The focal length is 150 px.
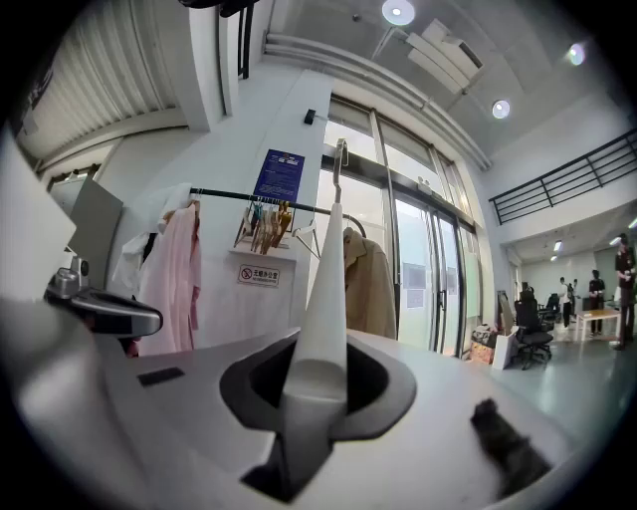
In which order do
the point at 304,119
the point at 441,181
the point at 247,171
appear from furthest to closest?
the point at 441,181, the point at 304,119, the point at 247,171

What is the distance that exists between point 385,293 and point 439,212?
2.572 meters

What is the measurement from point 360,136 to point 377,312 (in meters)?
2.896

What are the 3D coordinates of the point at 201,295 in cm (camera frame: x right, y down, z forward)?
(-72.4, 25.8, 76.9)

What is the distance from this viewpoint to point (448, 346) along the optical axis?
5.242 ft

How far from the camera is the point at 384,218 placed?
67.80 inches

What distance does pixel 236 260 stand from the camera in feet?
2.838

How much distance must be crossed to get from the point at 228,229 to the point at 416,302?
2.045 meters

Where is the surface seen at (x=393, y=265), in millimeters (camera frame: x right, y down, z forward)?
(780, 127, 1483)

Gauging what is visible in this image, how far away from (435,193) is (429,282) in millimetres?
1484

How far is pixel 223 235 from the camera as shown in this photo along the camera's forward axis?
2.834 feet

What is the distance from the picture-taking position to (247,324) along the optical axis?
812 mm

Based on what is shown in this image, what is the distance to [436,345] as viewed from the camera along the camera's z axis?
5.048 ft

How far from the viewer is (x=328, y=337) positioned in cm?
6.8

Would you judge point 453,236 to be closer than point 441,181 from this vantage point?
Yes

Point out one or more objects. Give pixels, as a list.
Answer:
- hanger [314, 242]

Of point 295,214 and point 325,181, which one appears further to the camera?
point 325,181

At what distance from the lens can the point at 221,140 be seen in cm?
97.3
